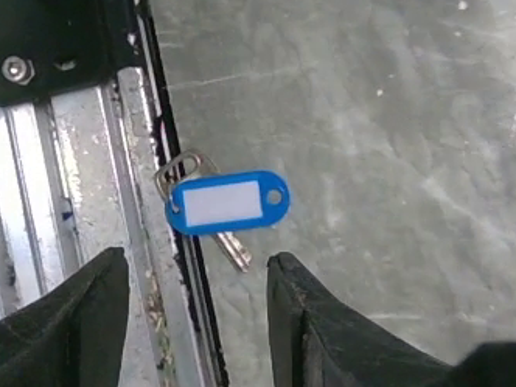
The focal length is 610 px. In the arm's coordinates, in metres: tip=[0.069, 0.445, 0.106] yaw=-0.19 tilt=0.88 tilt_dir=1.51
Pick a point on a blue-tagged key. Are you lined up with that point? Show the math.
Blue-tagged key: pixel (212, 205)
Spot straight below the gripper: (250, 227)
Error right in the picture ≈ -0.015 m
Error up in the picture ≈ 0.008 m
Picture right, in the arm's axes = (cos(yaw), sin(yaw)) = (cos(-0.19), sin(-0.19)) = (0.982, -0.189)
Picture up, in the arm's axes = (-sin(yaw), cos(yaw)) = (0.189, 0.982)
Move = error right * picture right + error up * picture up = -0.015 * (0.982, -0.189) + 0.008 * (0.189, 0.982) = (-0.013, 0.011) m
Goal = tip + move = (0.069, 0.445) + (-0.013, 0.011) = (0.056, 0.456) m
Distance to move = sqrt((-0.013)^2 + 0.011^2) = 0.017 m
Lined up (within 0.02 m)? 0.017 < 0.02, so yes
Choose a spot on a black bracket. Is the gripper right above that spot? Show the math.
Black bracket: pixel (56, 8)
Spot straight below the gripper: (250, 227)
Error right in the picture ≈ -0.077 m
Error up in the picture ≈ 0.087 m
Picture right, in the arm's axes = (cos(yaw), sin(yaw)) = (cos(-0.19), sin(-0.19)) = (0.982, -0.189)
Picture up, in the arm's axes = (-sin(yaw), cos(yaw)) = (0.189, 0.982)
Move = error right * picture right + error up * picture up = -0.077 * (0.982, -0.189) + 0.087 * (0.189, 0.982) = (-0.059, 0.100) m
Goal = tip + move = (0.069, 0.445) + (-0.059, 0.100) = (0.010, 0.545) m
Distance to move = sqrt((-0.059)^2 + 0.100^2) = 0.116 m
Lined up (within 0.02 m)? 0.116 >= 0.02, so no
